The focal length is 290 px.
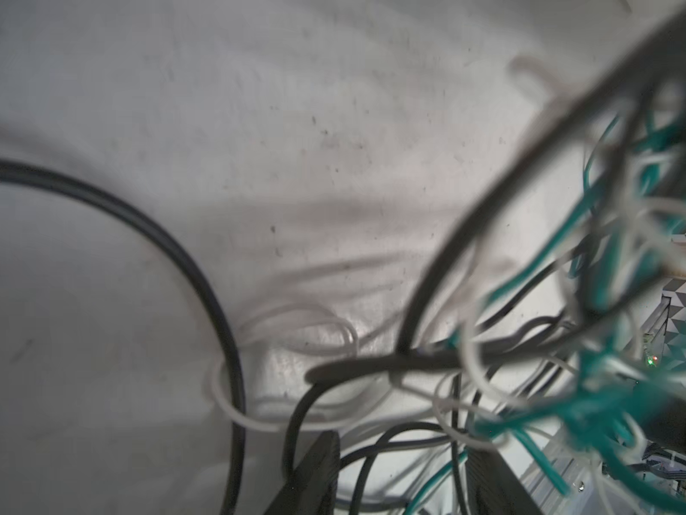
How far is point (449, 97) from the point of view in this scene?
0.125 metres

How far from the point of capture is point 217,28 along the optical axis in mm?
79

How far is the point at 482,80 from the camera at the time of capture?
13.7 cm

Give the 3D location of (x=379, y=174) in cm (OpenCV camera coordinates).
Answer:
(1.5, -2.8, 10.8)

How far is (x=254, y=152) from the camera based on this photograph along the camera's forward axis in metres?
0.085

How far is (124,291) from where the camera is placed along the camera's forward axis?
0.074 meters

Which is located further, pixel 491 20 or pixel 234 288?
pixel 491 20

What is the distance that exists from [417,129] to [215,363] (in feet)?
0.343

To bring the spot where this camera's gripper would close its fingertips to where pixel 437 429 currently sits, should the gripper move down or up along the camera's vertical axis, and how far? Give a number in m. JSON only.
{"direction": "down", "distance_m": 0.022}

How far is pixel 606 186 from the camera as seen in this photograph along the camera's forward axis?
0.220 ft

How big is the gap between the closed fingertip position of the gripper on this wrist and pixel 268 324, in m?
0.054

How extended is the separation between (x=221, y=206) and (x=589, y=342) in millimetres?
108

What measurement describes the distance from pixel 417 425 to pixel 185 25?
0.149 metres

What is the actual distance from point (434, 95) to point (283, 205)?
0.264 ft

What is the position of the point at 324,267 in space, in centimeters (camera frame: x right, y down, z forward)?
(-0.5, 0.4, 9.9)

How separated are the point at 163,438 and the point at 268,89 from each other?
88 millimetres

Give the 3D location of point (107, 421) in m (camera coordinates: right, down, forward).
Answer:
(-0.051, 0.034, 0.072)

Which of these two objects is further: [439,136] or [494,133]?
[494,133]

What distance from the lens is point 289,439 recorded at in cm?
9.6

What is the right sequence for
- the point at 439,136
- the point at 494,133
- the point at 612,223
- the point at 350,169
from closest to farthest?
the point at 612,223 < the point at 350,169 < the point at 439,136 < the point at 494,133

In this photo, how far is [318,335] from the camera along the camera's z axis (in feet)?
0.326

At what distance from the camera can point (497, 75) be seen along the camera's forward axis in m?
0.143

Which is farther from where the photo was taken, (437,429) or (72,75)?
(437,429)

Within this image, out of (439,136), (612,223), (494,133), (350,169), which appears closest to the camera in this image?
(612,223)

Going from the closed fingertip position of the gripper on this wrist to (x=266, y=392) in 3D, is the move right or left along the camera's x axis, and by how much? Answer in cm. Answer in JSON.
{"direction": "left", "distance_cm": 3.9}

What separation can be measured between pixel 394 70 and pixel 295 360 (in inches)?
4.01

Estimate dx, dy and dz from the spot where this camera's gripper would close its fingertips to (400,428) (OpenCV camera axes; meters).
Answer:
(0.009, 0.014, 0.033)
